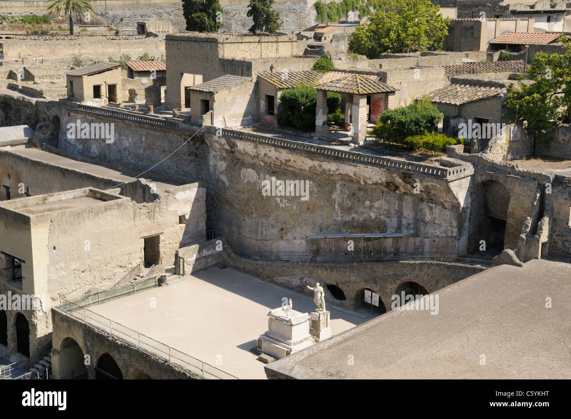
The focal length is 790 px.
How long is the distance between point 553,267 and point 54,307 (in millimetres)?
17054

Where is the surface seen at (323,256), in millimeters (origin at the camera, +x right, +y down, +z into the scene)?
(1492, 1850, 31219)

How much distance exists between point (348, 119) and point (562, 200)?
11441 millimetres

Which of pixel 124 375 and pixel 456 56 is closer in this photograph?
pixel 124 375

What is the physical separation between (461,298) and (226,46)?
68.5 ft

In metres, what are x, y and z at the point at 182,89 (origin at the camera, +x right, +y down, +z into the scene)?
(-5.42, -6.32, 41.56)

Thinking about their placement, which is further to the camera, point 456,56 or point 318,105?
point 456,56

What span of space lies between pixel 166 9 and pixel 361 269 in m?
53.9

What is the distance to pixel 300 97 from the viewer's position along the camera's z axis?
34.8m

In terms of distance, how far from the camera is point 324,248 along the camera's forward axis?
3130 centimetres

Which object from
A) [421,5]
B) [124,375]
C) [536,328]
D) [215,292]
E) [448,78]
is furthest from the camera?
[421,5]

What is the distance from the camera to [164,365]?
24.0 metres

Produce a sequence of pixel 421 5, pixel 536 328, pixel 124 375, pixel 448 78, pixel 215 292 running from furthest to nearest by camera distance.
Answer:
pixel 421 5 > pixel 448 78 > pixel 215 292 > pixel 124 375 > pixel 536 328

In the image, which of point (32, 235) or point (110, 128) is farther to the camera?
point (110, 128)

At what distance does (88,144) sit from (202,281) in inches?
558

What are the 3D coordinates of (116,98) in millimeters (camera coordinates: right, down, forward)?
(-9575, -6284, 44438)

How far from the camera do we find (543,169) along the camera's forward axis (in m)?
28.1

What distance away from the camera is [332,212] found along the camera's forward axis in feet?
102

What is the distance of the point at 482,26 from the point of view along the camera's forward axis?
46469 mm

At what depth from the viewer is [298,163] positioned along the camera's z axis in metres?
31.8

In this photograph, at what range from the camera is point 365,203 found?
1181 inches

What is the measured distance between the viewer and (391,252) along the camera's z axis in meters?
29.1

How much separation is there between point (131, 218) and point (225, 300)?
5.04m
